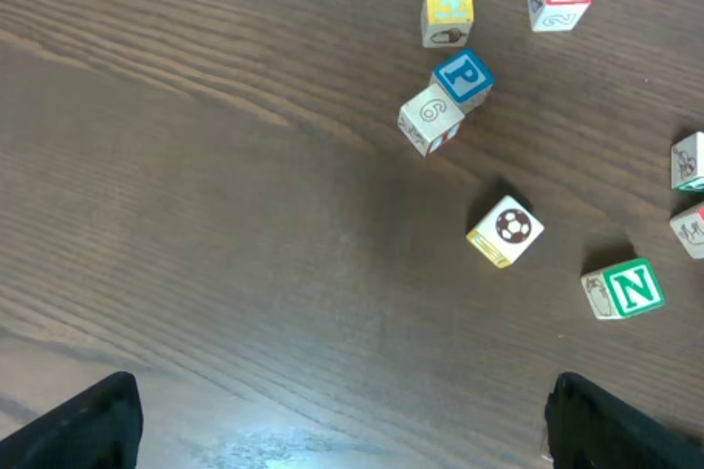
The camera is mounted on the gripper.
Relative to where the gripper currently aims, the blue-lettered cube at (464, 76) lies 8 cm right and 2 cm up.
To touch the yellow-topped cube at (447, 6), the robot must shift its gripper 7 cm right, 6 cm up and 30 cm forward.
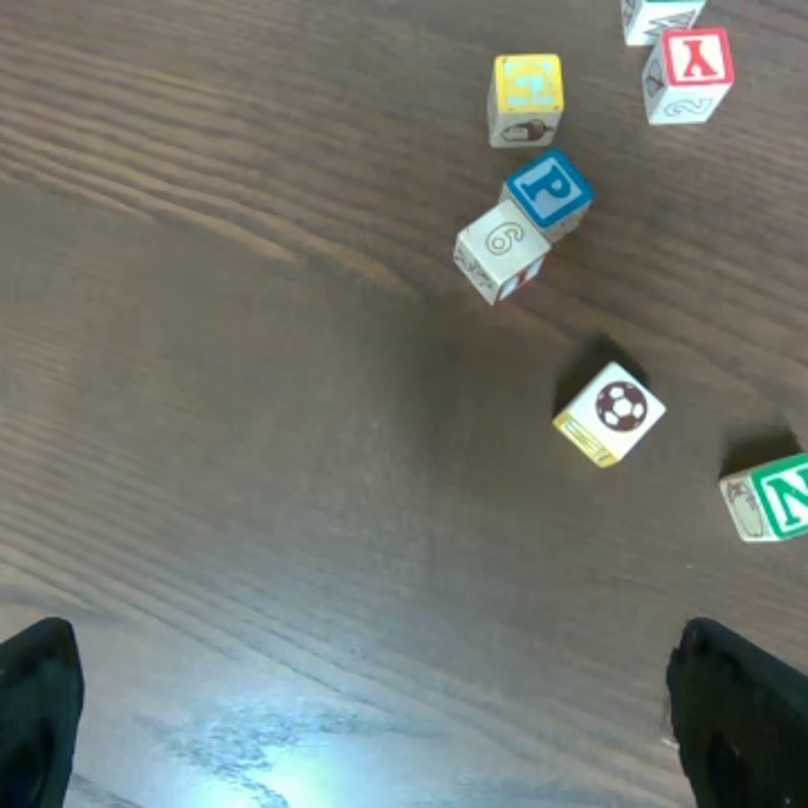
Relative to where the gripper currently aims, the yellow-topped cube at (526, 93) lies 7 cm right and 5 cm up.
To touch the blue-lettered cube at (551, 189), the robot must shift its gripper 8 cm right, 2 cm up and 26 cm forward.
